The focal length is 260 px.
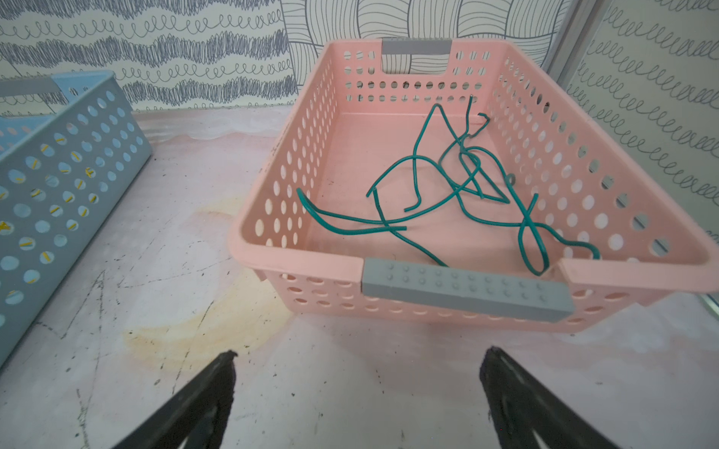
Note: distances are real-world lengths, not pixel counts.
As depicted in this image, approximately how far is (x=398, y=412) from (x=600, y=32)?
479mm

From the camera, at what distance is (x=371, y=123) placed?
1.074ft

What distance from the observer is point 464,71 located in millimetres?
301

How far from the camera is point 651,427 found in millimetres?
137

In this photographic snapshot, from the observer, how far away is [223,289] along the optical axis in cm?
19.2

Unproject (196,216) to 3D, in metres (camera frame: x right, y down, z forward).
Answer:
(-0.154, -0.007, 0.239)

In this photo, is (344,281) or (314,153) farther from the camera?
(314,153)

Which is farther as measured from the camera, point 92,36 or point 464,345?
point 92,36

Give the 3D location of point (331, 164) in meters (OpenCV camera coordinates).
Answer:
(-0.031, -0.061, 0.276)

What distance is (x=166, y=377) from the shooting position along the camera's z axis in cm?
15.6

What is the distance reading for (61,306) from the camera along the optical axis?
18.5 centimetres

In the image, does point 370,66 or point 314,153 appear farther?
point 370,66

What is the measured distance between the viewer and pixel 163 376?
0.156 m

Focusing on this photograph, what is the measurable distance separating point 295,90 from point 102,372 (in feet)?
1.241

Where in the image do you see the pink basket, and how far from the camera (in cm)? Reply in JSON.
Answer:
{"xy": [429, 289], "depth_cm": 10.0}

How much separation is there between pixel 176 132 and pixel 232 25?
0.155 meters

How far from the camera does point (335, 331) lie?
171mm

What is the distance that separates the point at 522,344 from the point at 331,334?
4.81 inches
